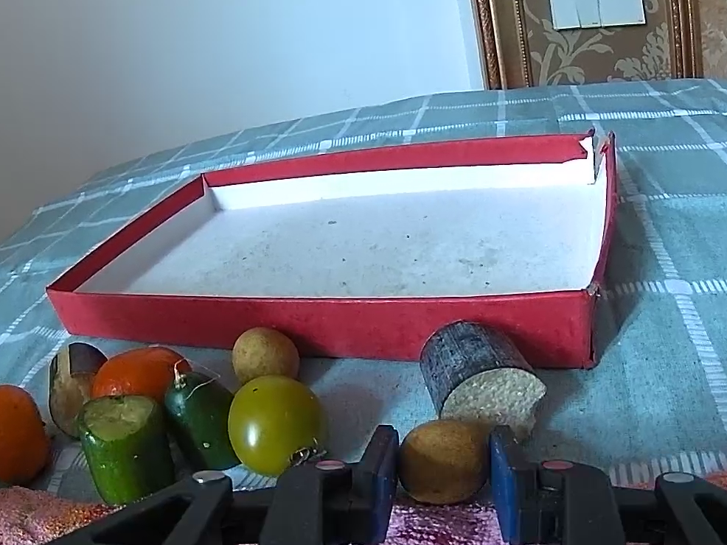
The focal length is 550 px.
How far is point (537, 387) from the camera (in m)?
0.166
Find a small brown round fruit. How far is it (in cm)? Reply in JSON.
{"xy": [445, 454], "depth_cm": 12.8}
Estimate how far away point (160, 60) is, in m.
0.807
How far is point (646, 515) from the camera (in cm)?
8.4
